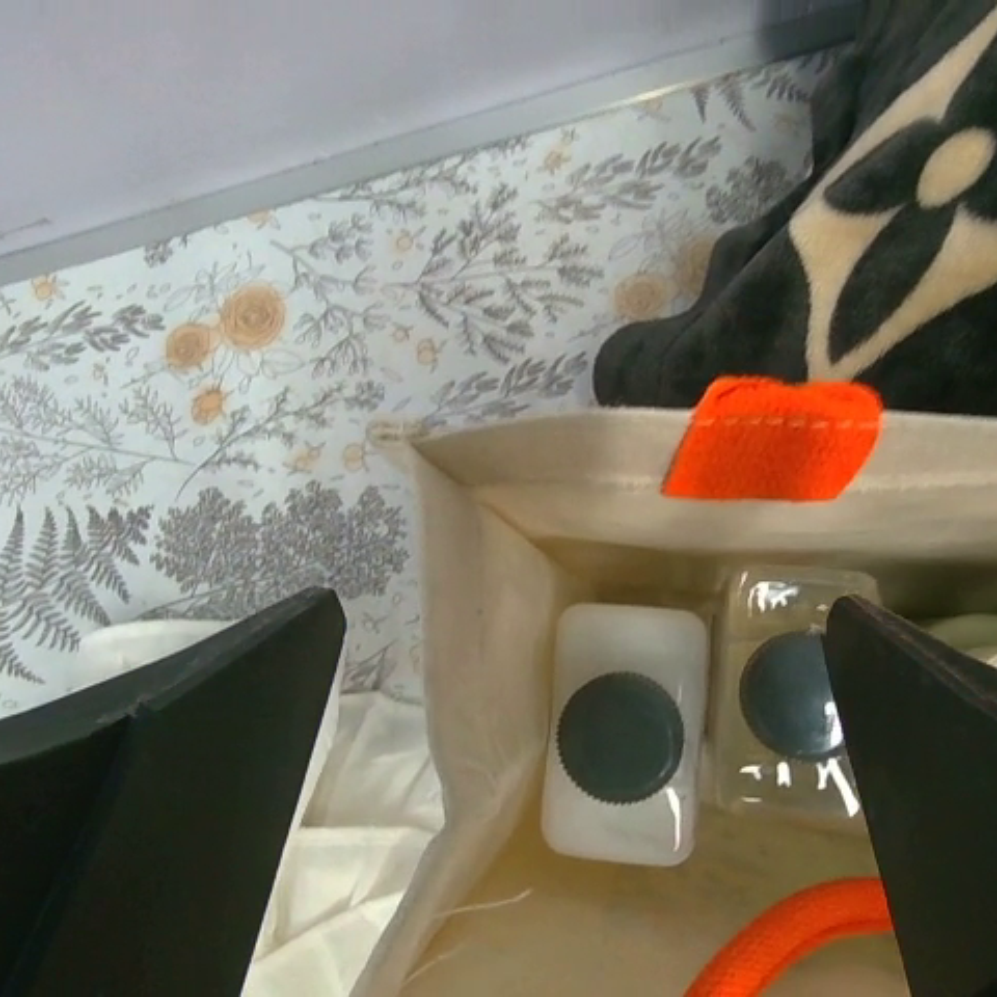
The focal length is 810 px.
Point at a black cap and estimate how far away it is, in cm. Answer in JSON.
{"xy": [622, 725], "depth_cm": 22.1}
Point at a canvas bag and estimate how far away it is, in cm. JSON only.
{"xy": [973, 489], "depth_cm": 17.6}
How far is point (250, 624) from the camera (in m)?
0.12
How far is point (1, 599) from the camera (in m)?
0.45
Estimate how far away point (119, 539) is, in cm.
44.3
